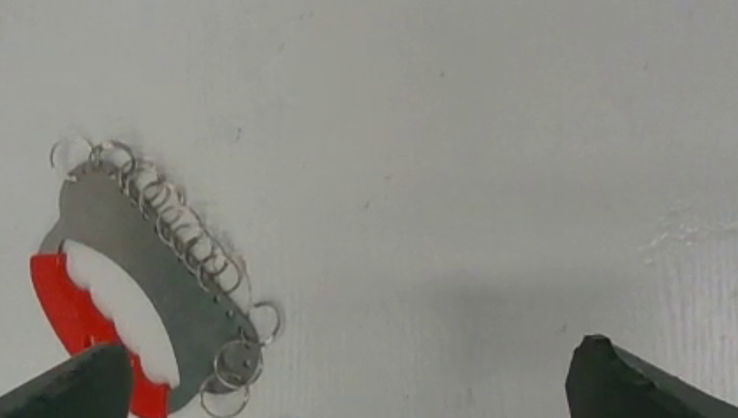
the point at (76,376) camera distance (centimetres) = 11.8
the point at (76,376) to the point at (481,173) straight line (centimetres) = 26.1
distance from camera to the point at (256,136) (centimetres) = 38.9
estimated depth of the point at (29,253) (centimetres) = 41.8
range offset the point at (481,173) behind the point at (686,403) (centimetres) = 25.0
Euclidean the point at (307,281)–the point at (99,157) (centimetres) = 13.8
distance from camera to the point at (99,157) (centimetres) = 41.2
the point at (307,281) z-depth (centimetres) = 37.2
